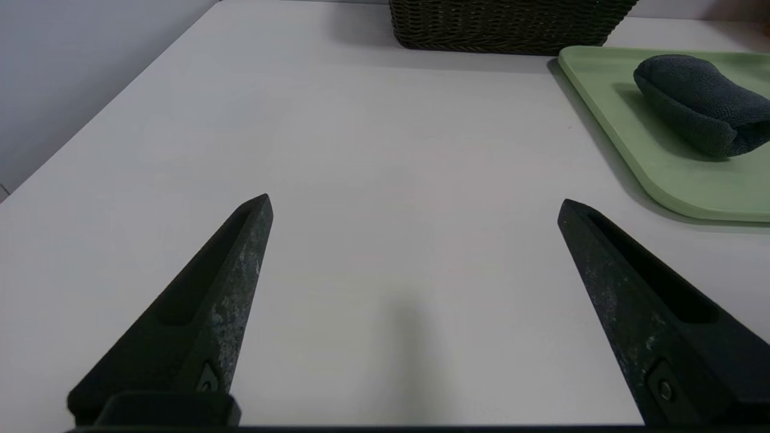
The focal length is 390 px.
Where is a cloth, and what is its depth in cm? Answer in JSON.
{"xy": [701, 110], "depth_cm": 29.0}
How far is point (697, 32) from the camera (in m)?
0.512
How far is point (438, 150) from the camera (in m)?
0.298
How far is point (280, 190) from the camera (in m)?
0.261
